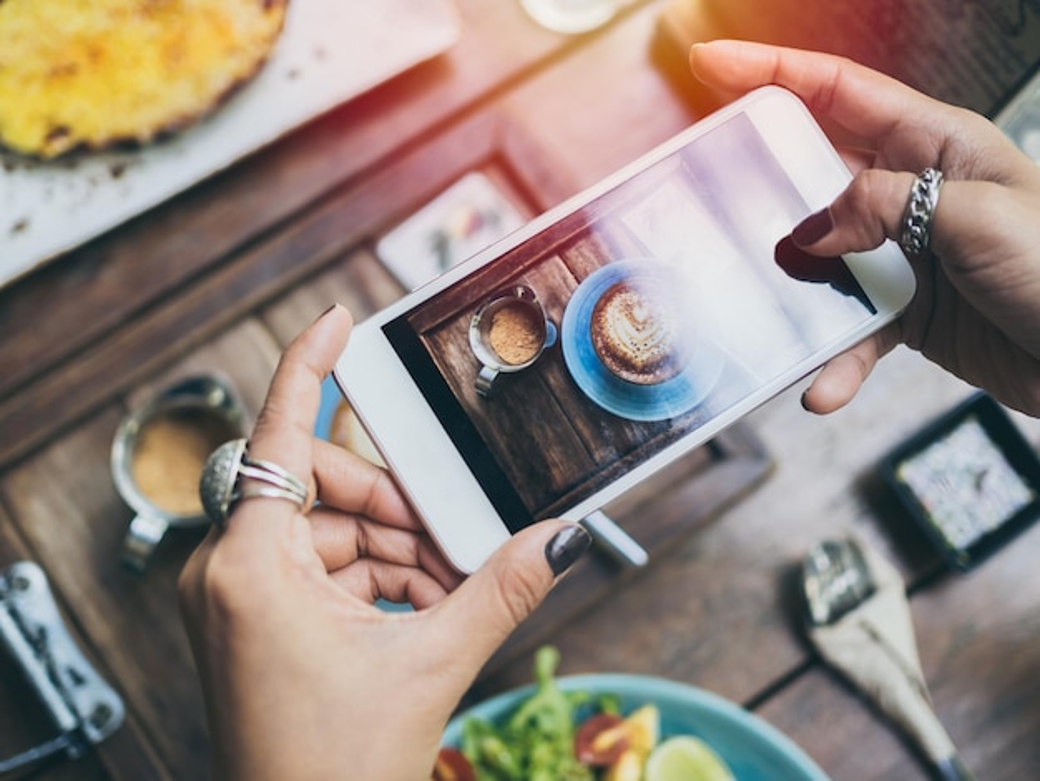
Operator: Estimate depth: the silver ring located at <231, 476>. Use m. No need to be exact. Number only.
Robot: 0.31
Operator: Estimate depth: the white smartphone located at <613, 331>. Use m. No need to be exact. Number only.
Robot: 0.34
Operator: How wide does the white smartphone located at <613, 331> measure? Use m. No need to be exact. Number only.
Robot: 0.07
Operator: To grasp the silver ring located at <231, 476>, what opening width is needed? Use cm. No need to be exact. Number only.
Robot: 2
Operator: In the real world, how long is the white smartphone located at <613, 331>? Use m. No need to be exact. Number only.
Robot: 0.14
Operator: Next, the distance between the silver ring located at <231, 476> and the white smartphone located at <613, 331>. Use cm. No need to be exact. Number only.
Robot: 10
